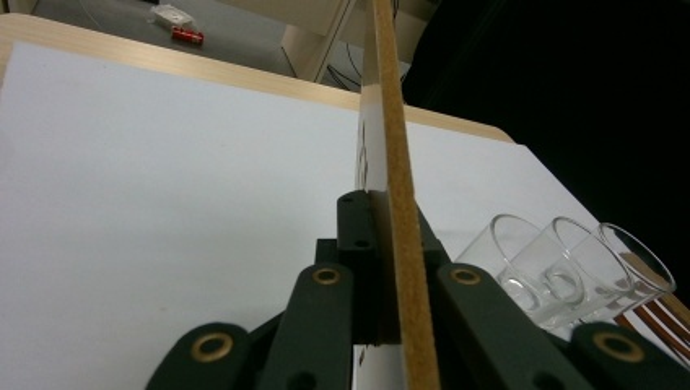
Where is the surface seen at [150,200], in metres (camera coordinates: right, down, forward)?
(-0.132, 0.004, 0.239)

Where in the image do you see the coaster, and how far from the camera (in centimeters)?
(399, 163), 7.2 centimeters

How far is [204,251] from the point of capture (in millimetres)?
230

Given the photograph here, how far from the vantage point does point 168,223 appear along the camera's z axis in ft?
0.77

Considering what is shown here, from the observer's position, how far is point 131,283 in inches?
7.75

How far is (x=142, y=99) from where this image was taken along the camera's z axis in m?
0.31

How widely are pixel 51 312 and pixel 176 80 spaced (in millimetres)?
246

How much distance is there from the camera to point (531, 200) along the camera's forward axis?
0.51 meters

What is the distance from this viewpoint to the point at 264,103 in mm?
385

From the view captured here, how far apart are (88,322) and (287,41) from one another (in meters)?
2.28

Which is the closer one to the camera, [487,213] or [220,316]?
[220,316]

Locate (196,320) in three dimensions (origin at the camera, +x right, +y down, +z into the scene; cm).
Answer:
(-8.3, 7.1, 19.8)

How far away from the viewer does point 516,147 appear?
2.157ft

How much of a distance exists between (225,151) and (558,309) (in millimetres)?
275

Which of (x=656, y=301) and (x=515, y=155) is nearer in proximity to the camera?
(x=656, y=301)

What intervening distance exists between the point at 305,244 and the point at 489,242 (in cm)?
13.2

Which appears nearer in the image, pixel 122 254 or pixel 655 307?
pixel 122 254

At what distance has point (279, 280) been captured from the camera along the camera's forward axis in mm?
239
